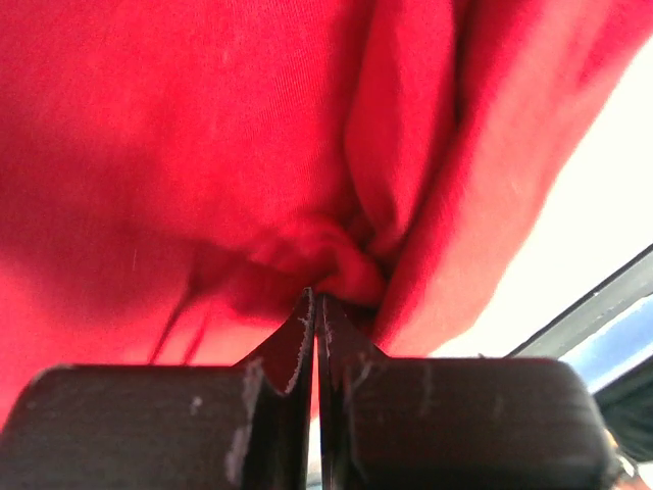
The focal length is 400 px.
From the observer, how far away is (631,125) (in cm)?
18.5

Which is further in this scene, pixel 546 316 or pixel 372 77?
pixel 546 316

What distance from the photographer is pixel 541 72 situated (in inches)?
4.67

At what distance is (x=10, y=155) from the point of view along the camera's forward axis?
94mm

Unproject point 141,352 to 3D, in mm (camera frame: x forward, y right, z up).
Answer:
(152, -71, -40)

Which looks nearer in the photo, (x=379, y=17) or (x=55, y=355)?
(x=379, y=17)

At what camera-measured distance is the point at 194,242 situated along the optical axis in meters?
0.131

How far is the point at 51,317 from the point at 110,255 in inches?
1.18

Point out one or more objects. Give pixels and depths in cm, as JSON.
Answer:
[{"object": "cloth", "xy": [255, 153], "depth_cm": 12.0}]

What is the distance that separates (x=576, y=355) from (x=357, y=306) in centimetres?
44.1

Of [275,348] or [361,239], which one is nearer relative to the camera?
[275,348]

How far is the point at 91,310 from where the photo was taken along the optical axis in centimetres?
13.1

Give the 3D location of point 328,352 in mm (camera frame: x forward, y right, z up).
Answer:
(87, 0, -23)

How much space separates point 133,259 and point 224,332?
50 millimetres

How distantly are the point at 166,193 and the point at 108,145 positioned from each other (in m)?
0.020

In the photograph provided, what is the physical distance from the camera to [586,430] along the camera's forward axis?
3.1 cm

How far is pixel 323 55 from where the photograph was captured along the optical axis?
0.358 feet

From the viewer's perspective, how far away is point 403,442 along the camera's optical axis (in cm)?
3.0
